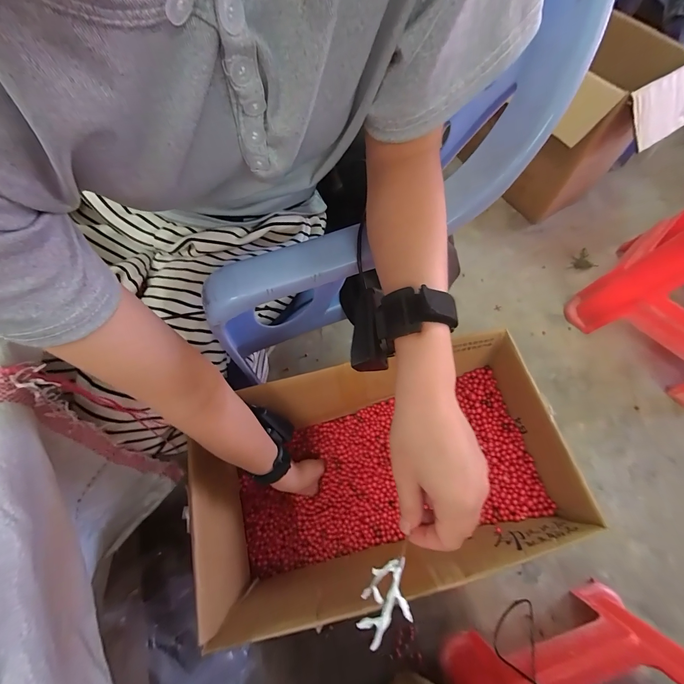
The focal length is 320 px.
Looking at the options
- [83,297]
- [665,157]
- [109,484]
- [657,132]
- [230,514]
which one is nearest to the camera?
[83,297]

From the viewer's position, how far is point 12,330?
0.567 ft

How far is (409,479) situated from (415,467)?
0.012 meters

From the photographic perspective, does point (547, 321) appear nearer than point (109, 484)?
No

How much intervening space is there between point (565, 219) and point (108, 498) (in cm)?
138.1

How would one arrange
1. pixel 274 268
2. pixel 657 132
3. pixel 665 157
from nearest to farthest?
pixel 274 268
pixel 657 132
pixel 665 157

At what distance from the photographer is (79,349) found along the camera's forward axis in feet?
0.690

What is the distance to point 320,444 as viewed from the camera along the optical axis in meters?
0.512

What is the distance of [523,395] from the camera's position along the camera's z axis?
425 millimetres

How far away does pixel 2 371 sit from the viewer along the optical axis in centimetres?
24.3

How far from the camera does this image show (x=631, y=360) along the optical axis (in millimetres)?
855

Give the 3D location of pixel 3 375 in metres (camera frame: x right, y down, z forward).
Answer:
(-0.258, 0.026, 0.243)

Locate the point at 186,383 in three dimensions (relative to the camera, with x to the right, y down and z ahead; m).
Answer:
(-0.132, 0.036, 0.270)

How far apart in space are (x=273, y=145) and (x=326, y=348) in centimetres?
72.1

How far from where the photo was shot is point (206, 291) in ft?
0.968

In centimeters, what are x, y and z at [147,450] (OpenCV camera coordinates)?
(-23.1, 12.9, 37.8)

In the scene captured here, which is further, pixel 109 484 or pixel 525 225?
pixel 525 225

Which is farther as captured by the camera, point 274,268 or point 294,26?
point 274,268

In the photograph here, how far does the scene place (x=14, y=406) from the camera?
9.41 inches

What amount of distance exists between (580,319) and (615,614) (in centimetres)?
66.4

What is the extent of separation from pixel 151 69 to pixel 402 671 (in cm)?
93.7

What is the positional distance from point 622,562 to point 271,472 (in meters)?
0.825

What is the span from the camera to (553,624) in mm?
650
